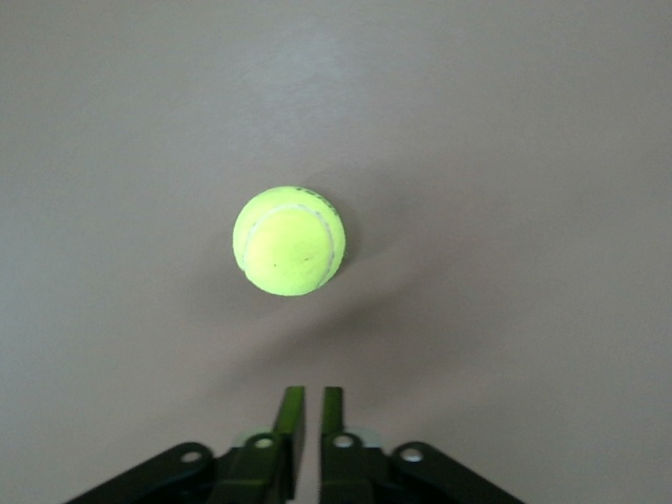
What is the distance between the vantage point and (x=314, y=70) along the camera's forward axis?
23.8 centimetres

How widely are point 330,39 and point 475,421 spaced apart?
10.73 inches

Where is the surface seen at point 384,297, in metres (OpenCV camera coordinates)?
(0.030, 0.027, 0.271)

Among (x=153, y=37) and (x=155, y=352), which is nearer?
(x=153, y=37)

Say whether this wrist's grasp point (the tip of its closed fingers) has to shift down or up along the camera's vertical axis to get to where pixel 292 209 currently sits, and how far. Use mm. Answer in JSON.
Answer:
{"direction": "up", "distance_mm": 87}

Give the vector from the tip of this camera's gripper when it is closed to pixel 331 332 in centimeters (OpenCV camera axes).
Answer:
(0.5, -1.1, 11.2)

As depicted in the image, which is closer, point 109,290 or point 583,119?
point 583,119

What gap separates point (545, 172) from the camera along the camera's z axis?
25.4 centimetres

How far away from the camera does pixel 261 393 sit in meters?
0.29

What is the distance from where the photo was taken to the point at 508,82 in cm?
24.1

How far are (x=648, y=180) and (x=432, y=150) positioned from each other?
140 mm

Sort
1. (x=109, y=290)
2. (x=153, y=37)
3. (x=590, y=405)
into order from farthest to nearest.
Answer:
(x=590, y=405)
(x=109, y=290)
(x=153, y=37)

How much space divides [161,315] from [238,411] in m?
0.09

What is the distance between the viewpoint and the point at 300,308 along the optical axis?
10.71 inches

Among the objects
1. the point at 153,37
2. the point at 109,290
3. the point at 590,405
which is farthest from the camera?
the point at 590,405

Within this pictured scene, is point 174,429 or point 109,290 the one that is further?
point 174,429

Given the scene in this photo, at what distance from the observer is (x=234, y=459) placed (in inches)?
4.41

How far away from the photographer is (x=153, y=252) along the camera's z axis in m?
0.26

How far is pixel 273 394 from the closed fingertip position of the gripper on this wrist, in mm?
132

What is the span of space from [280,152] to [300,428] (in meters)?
0.16

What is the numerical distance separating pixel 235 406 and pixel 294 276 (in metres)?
0.13

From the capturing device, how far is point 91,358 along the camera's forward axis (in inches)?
10.94

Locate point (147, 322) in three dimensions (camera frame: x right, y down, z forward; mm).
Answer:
(-129, 45, 272)

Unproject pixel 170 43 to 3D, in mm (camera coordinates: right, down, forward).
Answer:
(-97, -123, 233)

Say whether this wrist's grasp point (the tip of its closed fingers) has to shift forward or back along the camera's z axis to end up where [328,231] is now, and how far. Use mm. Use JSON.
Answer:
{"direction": "forward", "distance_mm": 53}

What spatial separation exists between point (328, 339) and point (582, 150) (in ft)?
0.66

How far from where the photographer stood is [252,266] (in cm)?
21.6
